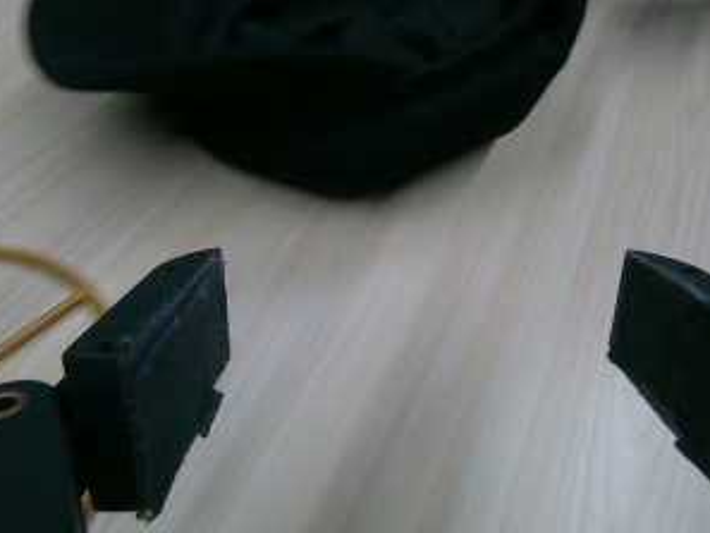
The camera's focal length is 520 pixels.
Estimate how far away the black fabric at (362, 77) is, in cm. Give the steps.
True size ~ 21.5 cm
Edges: (49, 77), (553, 77)
Size in pixels = 553 - 49 = 504 px
Distance = focal length * true size / size in pixels = 520 * 21.5 / 504 = 22.2 cm
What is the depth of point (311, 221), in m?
0.244
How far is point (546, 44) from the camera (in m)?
0.230
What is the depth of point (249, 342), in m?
0.207
